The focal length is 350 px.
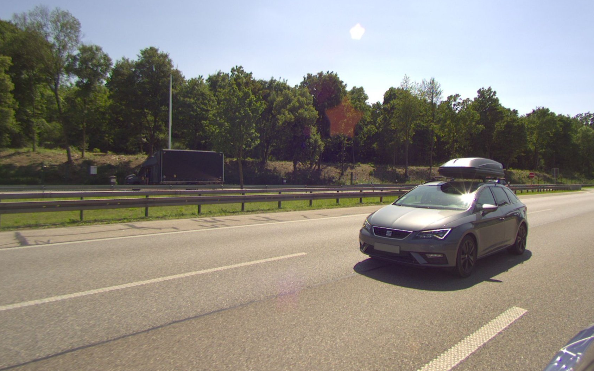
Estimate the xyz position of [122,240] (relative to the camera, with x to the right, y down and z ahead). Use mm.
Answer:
(-3939, 1194, 7856)

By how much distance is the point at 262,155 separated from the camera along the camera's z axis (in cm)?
5651

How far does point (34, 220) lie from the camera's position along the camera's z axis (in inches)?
465

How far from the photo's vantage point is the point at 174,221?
11.1 metres

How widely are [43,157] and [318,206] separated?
1562 inches

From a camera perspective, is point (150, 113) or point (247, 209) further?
point (150, 113)

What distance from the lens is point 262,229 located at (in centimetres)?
964

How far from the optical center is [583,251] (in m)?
7.32

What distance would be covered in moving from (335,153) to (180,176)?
4612 cm

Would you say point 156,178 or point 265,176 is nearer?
point 156,178

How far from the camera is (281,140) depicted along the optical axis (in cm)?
4795

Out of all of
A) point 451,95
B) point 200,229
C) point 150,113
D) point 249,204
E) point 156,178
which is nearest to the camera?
point 200,229

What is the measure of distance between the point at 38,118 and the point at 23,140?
20.6 ft

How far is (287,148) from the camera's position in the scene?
47.3 m

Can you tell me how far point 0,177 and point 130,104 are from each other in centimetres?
1524

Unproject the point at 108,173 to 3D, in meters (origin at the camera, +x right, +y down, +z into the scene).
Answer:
(-22.69, -1.42, 41.67)

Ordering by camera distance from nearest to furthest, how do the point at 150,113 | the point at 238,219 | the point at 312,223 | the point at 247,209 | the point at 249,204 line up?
the point at 312,223
the point at 238,219
the point at 247,209
the point at 249,204
the point at 150,113

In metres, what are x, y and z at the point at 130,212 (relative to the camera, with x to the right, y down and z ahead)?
(-6.68, 1.07, 13.93)

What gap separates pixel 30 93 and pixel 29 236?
4401 centimetres

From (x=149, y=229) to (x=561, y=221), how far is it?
13700 mm

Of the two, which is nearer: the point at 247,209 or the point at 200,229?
the point at 200,229

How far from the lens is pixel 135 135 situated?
171ft

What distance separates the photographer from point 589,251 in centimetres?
735
